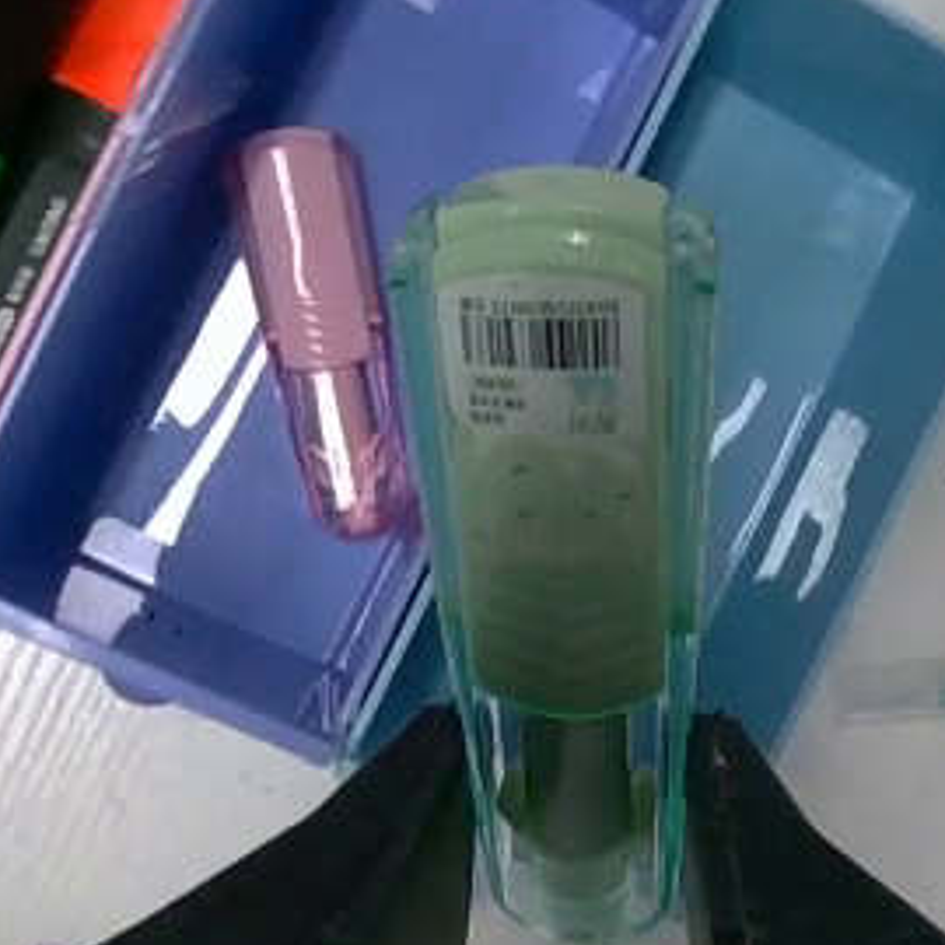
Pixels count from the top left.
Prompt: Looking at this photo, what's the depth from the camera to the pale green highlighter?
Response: 10.3cm.

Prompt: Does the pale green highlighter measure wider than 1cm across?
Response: Yes.

